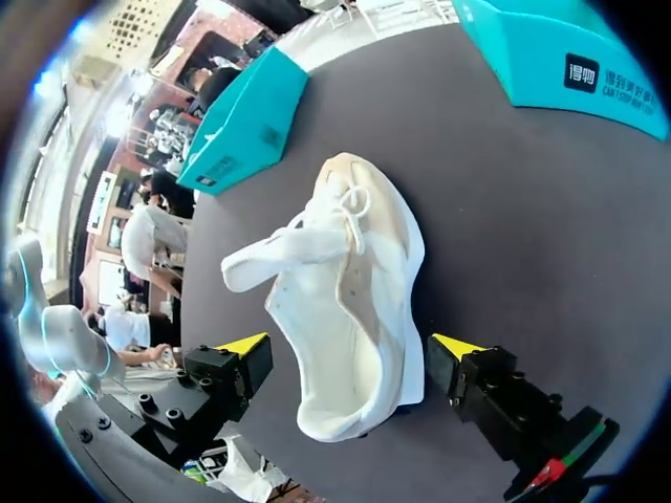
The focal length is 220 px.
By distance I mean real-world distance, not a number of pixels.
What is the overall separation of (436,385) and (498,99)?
0.356 metres

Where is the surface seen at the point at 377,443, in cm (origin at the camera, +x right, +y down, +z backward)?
(3.4, 23.2, -20.1)

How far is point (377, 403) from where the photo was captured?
0.130m

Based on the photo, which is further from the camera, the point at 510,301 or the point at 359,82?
the point at 359,82

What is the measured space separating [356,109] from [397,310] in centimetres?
32.6

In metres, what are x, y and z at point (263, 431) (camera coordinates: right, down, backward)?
(-0.176, 0.350, -0.317)

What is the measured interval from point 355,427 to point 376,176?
21.7 cm

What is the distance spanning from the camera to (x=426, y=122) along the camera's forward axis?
0.239m

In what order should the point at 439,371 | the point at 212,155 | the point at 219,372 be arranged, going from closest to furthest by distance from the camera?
1. the point at 219,372
2. the point at 439,371
3. the point at 212,155

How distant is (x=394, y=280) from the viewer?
17.1 centimetres

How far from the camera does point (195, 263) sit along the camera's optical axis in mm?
599

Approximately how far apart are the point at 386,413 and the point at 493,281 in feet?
0.491

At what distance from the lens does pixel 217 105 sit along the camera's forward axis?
0.503 m

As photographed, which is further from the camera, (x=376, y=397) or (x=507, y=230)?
(x=507, y=230)

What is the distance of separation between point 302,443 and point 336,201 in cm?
37.0

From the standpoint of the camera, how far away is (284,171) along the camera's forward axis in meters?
0.380

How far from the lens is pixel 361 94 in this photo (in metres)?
0.313

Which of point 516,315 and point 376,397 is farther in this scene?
point 516,315

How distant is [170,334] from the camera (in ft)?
5.669

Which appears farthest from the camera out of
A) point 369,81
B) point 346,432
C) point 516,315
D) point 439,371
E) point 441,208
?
point 369,81

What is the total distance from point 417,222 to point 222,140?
14.40 inches

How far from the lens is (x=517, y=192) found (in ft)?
0.561

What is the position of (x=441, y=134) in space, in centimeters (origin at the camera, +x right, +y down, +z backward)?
(11.2, -15.2, -22.5)
